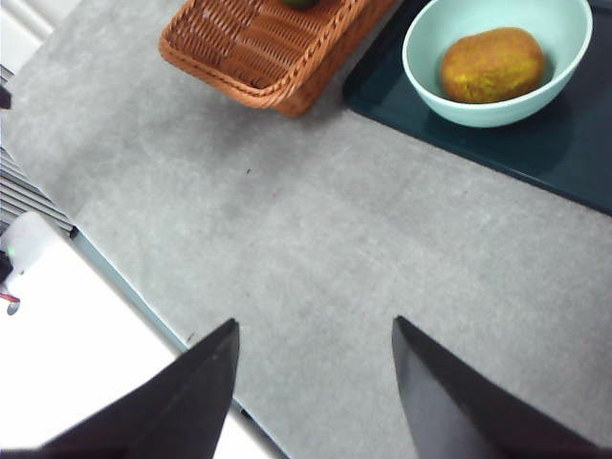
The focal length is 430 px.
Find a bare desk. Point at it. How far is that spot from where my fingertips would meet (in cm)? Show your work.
Where the fingertips would meet: at (317, 331), depth: about 12.3 cm
Bare desk: at (316, 249), depth: about 34.8 cm
Ahead = object depth - fingertip depth = 34.8 - 12.3 = 22.5 cm
Right of the fingertips: about 0.1 cm
Down from the fingertips: about -1.3 cm
Straight-line distance = sqrt(ahead^2 + right^2 + down^2) = sqrt(22.5^2 + 0.1^2 + (-1.3)^2) = 22.5 cm
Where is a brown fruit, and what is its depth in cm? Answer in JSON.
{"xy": [492, 64], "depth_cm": 29.8}
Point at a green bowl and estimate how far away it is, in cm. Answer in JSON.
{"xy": [435, 80], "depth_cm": 34.0}
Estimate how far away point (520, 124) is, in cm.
32.4
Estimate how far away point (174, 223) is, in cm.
41.6
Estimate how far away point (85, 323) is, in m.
0.41
